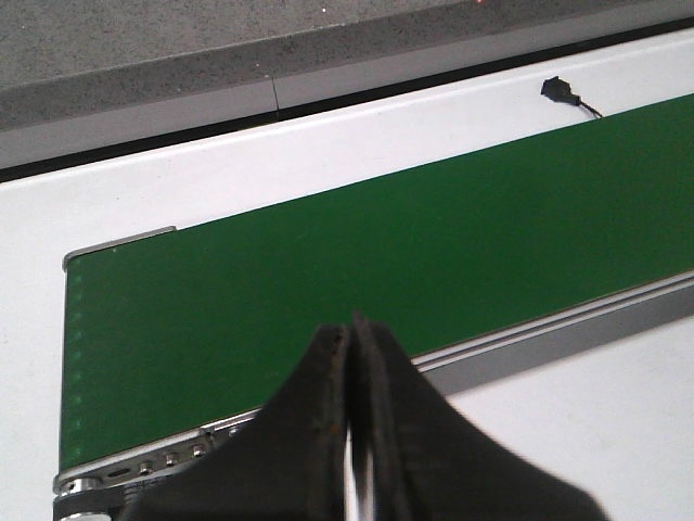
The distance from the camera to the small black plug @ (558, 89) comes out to 55 centimetres.
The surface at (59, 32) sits 51 centimetres from the camera.
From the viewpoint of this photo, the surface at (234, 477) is 6 centimetres away.
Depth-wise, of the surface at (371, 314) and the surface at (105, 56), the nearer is the surface at (371, 314).
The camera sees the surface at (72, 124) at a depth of 51 centimetres.
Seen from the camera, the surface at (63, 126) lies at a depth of 51 centimetres.
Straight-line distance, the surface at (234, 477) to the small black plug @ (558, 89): 57 centimetres.
